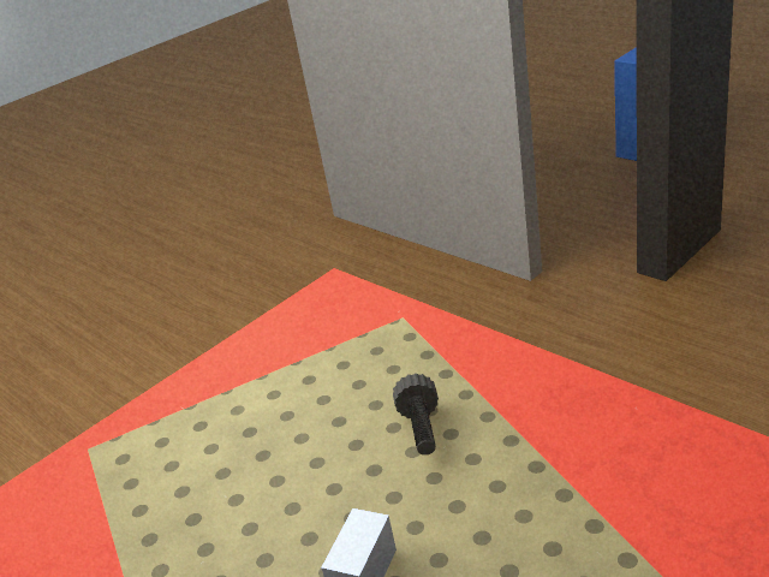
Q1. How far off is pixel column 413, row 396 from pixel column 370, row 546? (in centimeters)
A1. 21.4 centimeters

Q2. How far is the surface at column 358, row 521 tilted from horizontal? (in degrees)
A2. 0 deg

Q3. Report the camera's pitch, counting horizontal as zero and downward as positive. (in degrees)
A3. 32 deg

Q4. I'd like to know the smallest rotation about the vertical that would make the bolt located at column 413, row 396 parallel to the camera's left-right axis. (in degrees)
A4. 84 deg

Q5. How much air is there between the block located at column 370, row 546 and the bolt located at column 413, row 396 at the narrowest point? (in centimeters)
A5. 10.6 centimeters

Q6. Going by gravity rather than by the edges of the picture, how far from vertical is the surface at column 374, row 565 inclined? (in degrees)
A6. 0 deg

